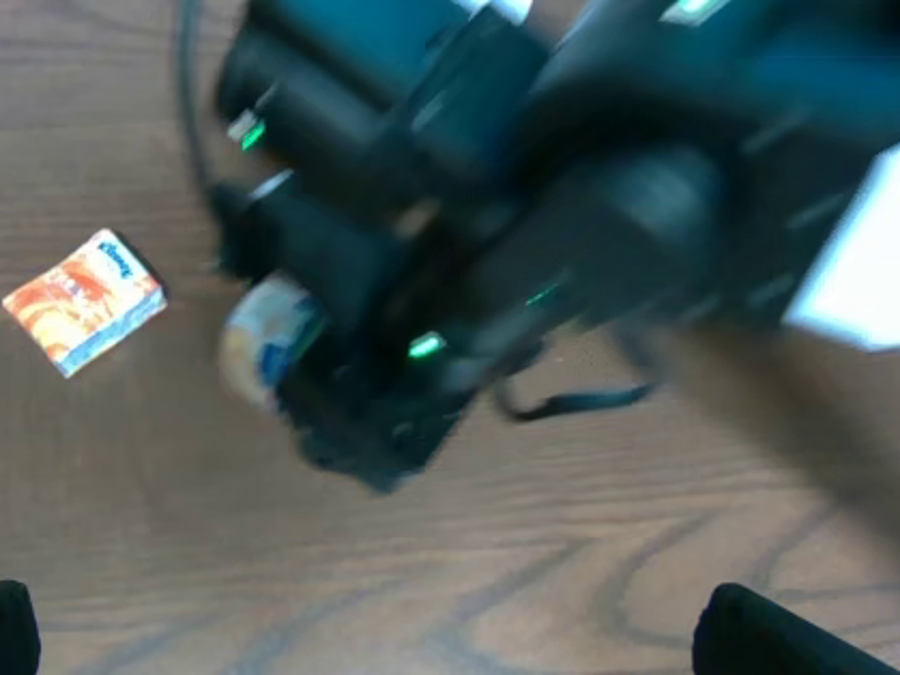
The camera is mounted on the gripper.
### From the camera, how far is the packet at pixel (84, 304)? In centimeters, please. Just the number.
38.8

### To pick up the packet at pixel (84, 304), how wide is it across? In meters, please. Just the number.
0.073

